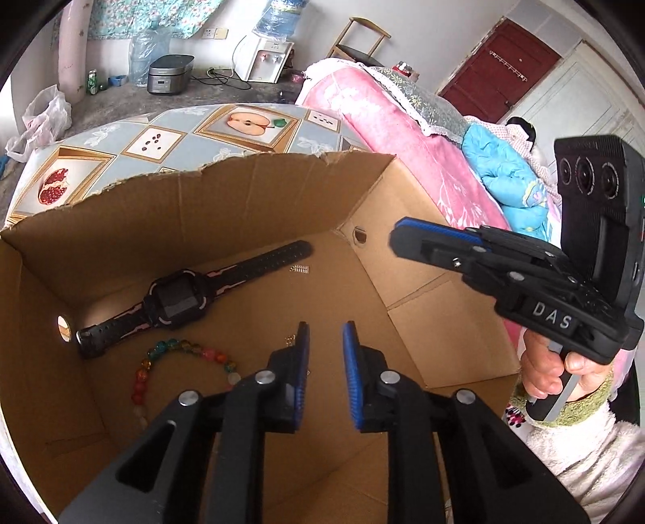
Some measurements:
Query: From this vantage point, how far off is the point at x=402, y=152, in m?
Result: approximately 0.409 metres
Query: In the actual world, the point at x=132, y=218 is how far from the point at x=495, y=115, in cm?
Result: approximately 289.1 centimetres
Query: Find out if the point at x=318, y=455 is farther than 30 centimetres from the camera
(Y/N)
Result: N
